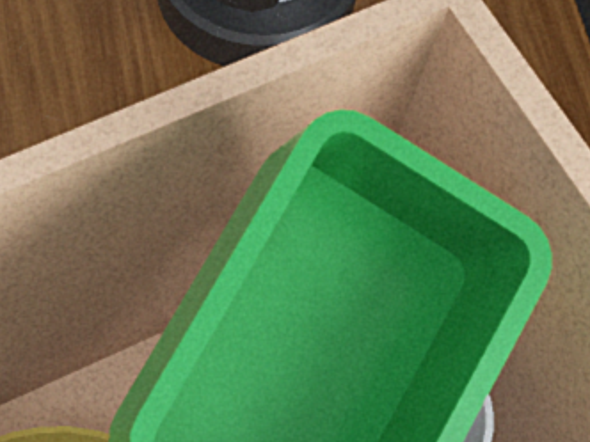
Point [560, 378] is how far from the camera? I need it in cm.
Answer: Its depth is about 51.0 cm.
Report the depth value at the bin seen at [333, 352]. I need it in cm.
Answer: That's 44.7 cm.
Give the depth of point [311, 15] relative to the camera. I need it in cm.
Answer: Somewhere near 68.6 cm.
Check the photo: how much farther is point [151, 300] than point [390, 167]? I need it in cm.
Answer: The gap is 16.2 cm.
Please tell me the depth of point [265, 89] as seen from the camera. I need it in cm.
Answer: About 44.9 cm from the camera.
Between the bin seen at [333, 352] and point [311, 15], what's the distance? I need it in cm.
Answer: Best guess: 28.9 cm.
